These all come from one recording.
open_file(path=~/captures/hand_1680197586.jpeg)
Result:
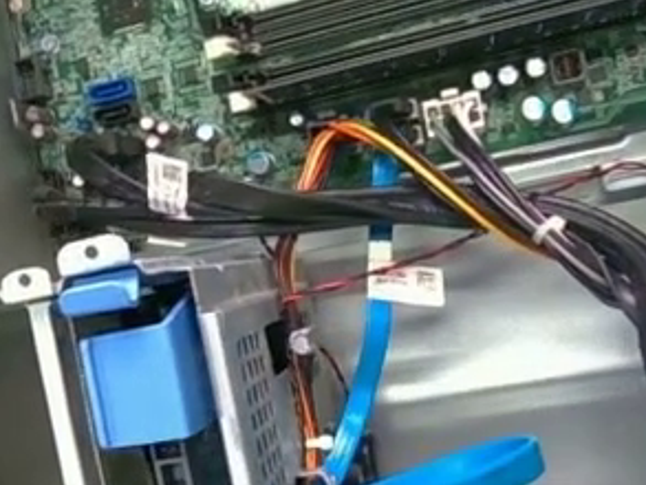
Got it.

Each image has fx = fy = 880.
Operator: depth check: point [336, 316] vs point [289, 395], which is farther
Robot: point [336, 316]
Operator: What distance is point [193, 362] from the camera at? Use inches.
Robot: around 7.9 inches
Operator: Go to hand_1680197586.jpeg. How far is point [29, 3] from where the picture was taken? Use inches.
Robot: around 13.6 inches
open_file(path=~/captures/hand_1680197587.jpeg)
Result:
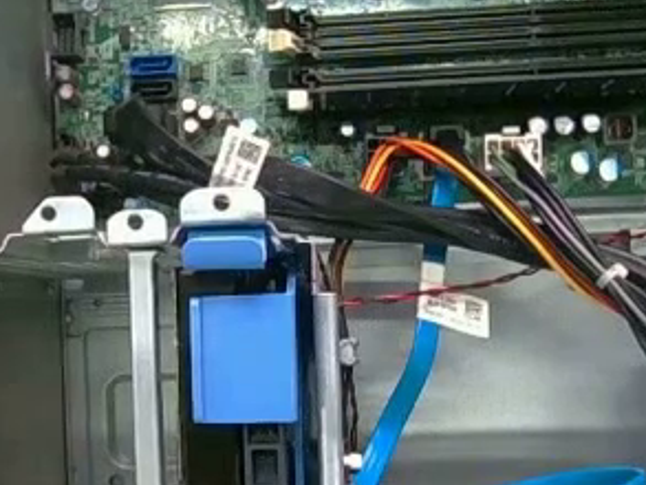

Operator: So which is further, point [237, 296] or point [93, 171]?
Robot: point [93, 171]
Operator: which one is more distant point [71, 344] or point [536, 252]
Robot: point [71, 344]
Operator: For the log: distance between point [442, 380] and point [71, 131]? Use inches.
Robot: around 6.6 inches
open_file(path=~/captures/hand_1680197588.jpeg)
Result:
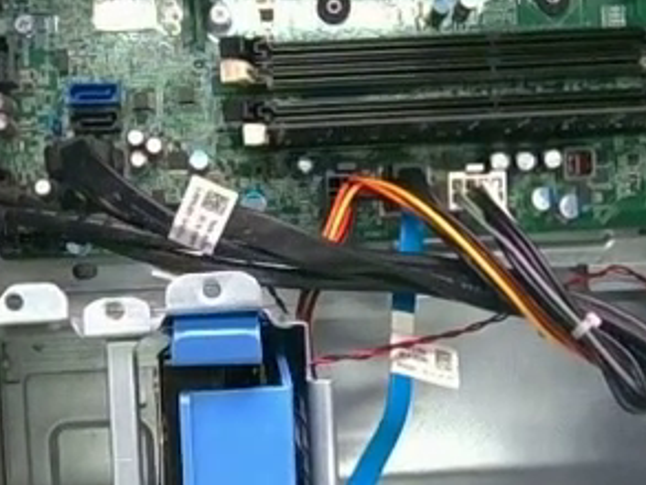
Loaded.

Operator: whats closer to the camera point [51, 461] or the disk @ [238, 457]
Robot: the disk @ [238, 457]
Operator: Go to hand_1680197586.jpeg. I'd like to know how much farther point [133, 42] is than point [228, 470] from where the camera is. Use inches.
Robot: around 5.3 inches
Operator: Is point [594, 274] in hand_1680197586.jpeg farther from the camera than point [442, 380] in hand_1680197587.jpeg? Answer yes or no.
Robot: no
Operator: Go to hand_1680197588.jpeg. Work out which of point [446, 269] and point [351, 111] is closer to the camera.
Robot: point [446, 269]
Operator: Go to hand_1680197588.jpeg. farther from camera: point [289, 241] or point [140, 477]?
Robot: point [289, 241]
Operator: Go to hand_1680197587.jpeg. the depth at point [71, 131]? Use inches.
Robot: around 12.6 inches
